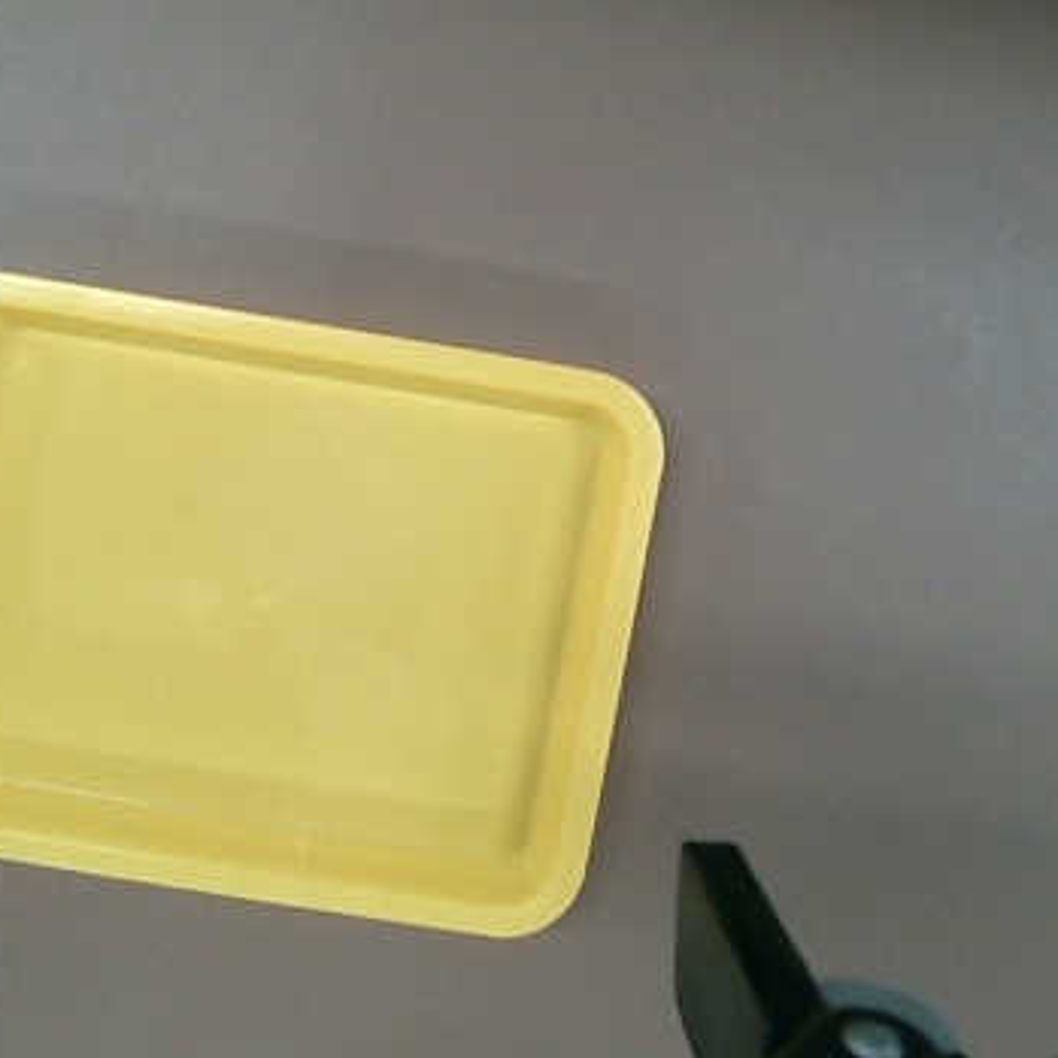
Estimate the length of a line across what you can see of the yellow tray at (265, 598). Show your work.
True size ≈ 26.1 cm
Edges: (210, 888), (302, 326)
Size in the image = √((302 - 210)² + (888 - 326)²) = 569 px
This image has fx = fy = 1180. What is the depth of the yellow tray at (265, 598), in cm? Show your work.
Depth = focal length × true size / size in the image = 1180 × 26.1 / 569 = 54.1 cm
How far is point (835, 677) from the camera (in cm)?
55.6
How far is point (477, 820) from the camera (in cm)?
56.2
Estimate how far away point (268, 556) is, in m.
0.549
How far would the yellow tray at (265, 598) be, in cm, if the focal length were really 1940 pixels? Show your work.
Depth = focal length × true size / size in the image = 1940 × 26.1 / 569 = 89.0 cm
